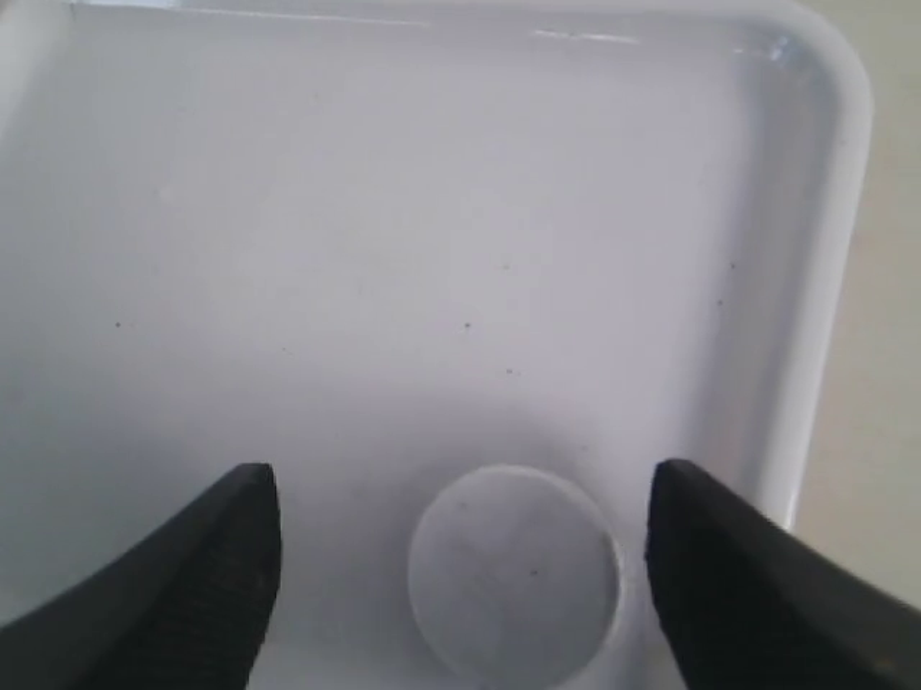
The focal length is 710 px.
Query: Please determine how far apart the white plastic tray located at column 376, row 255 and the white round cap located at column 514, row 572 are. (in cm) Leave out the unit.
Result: 8.1
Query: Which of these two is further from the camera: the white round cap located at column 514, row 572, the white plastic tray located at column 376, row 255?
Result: white plastic tray
